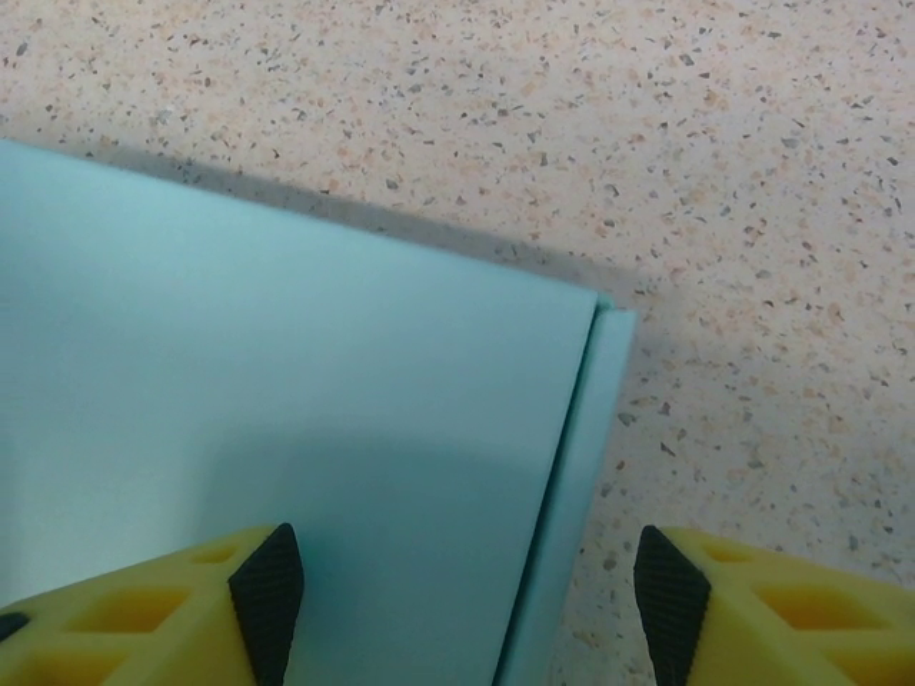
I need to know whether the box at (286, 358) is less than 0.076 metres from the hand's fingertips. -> yep
